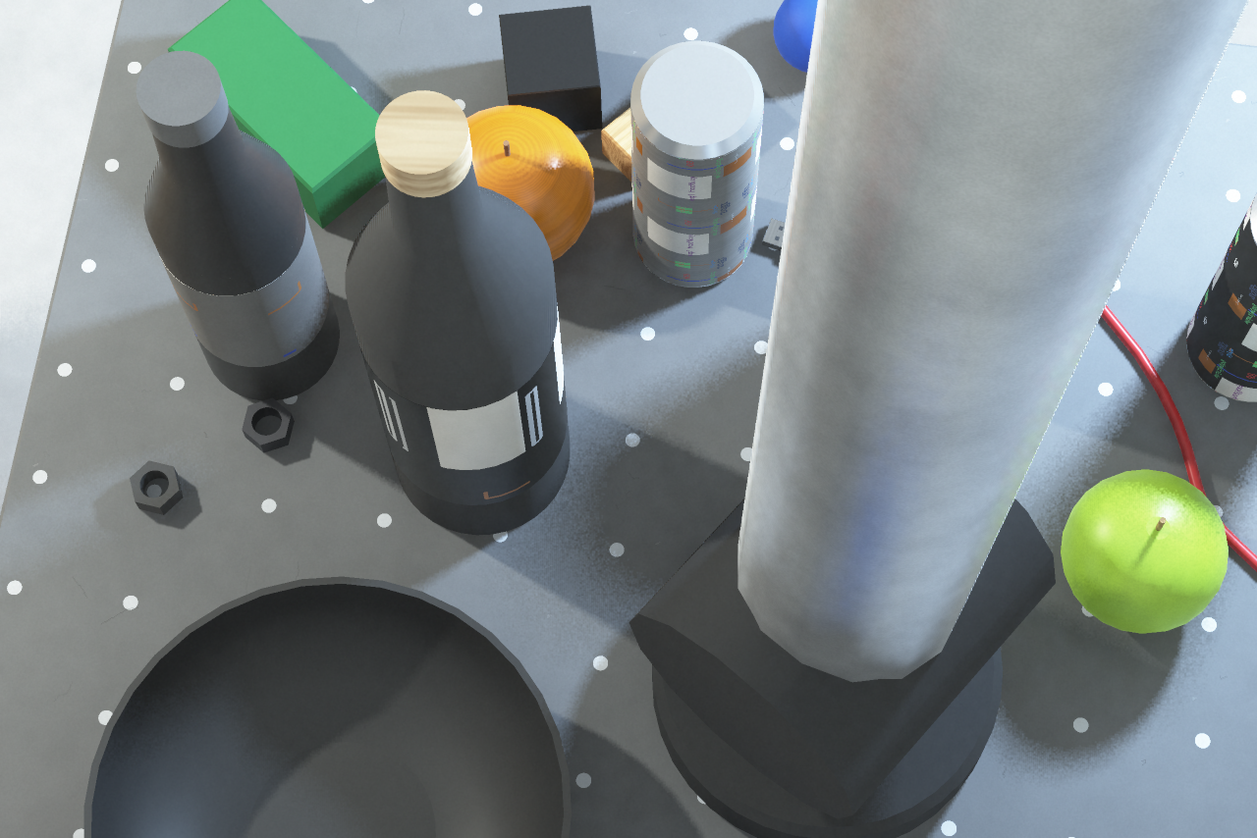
Along the viewing direction, how far away is the spot at pixel [686, 219]?
Close to 1041 millimeters.
If you stretched a string from the can at [695, 162] straight to the nut at [149, 475], how long would it be?
About 277 millimeters, straight-line.
Taking depth into account, what's the distance between the block at [292, 104] and the spot at pixel [973, 580]?
Just about 435 millimeters.
Estimate the real-world distance between the spot at pixel [686, 219] and the spot at pixel [1226, 66].
282 millimeters
How far does the can at [695, 162] lie from the point of view of this shot?
Its depth is about 991 millimeters.
camera distance: the block at [292, 104] less than the spot at pixel [973, 580]?
No.
What distance is there between the spot at pixel [1209, 115] and the spot at pixel [520, 35]?
About 314 millimeters apart.
Distance of the nut at [149, 475] from camera < 520 millimeters?
No.
